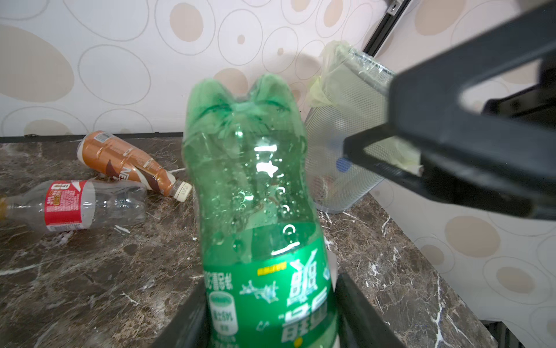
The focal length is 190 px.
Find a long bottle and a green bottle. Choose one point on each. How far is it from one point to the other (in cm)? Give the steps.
Long bottle: at (60, 206), depth: about 23.2 cm
Green bottle: at (253, 128), depth: about 7.1 cm
Offset across the image: about 25.4 cm
Depth offset = 23.2 - 7.1 = 16.1 cm
Total distance = sqrt(offset across the image^2 + depth offset^2) = sqrt(25.4^2 + 16.1^2) = 30.1 cm
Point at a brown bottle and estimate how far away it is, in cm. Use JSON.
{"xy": [105, 152], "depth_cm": 29.5}
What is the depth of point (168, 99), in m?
0.433
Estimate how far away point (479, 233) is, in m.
0.501
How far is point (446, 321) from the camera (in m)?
0.424
